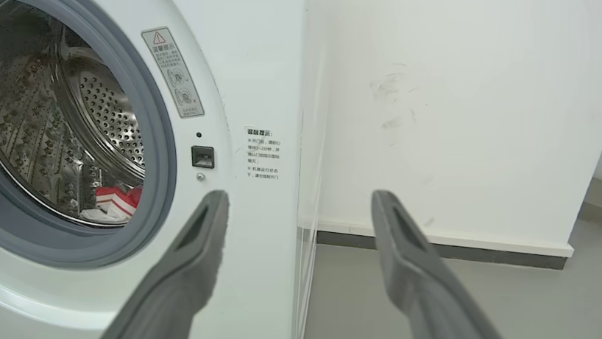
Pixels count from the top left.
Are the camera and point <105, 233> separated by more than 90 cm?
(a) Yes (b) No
b
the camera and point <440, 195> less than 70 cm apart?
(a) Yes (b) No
b
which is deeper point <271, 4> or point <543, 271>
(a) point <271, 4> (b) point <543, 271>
b
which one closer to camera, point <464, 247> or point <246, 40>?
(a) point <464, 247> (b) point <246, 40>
b
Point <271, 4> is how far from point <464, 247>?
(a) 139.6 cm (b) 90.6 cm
b
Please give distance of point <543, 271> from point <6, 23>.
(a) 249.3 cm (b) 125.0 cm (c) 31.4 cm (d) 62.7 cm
b
